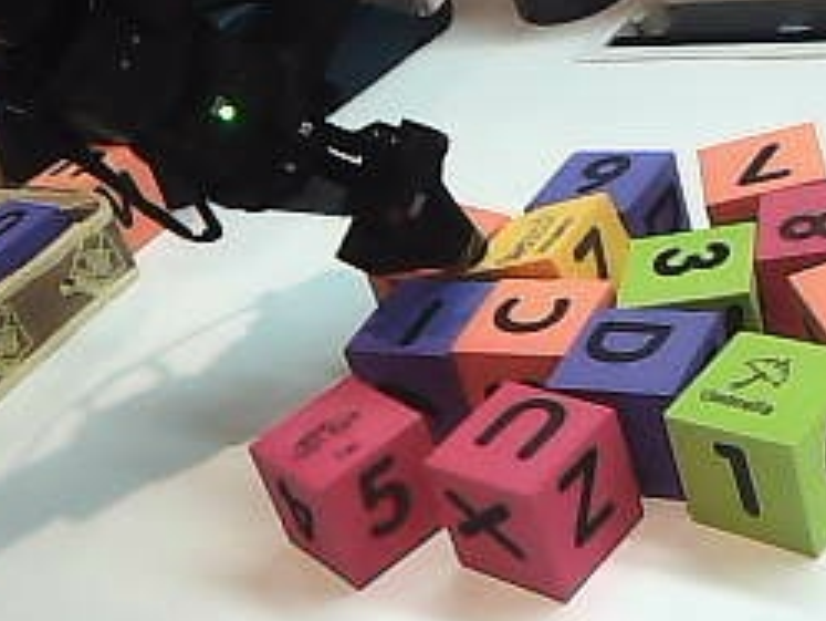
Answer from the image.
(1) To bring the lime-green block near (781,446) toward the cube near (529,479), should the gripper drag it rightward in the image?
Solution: no
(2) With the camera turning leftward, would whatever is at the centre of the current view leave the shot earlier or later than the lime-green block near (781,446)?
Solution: later
